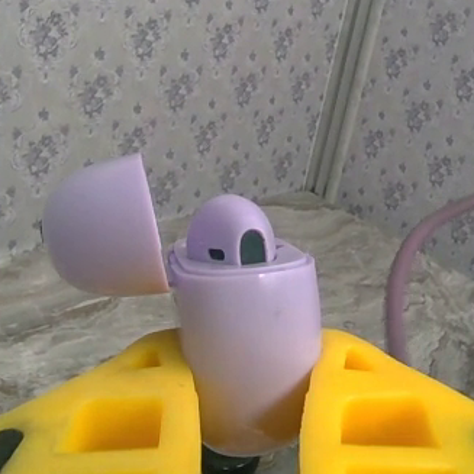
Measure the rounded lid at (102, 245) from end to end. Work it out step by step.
Actual size ~ 1.8 cm
Edges: (86, 169), (114, 295)
Size in the image = sqrt((114 - 86)**2 + (295 - 169)**2) = 129 px
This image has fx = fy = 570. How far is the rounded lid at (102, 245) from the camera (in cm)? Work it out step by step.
Depth = focal length * actual size / size in the image = 570 * 1.8 / 129 = 8.0 cm
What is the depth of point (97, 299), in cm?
55.5
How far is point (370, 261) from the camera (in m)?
0.729
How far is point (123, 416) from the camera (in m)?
0.069
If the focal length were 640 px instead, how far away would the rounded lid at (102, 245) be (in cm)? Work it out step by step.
Depth = focal length * actual size / size in the image = 640 * 1.8 / 129 = 8.9 cm
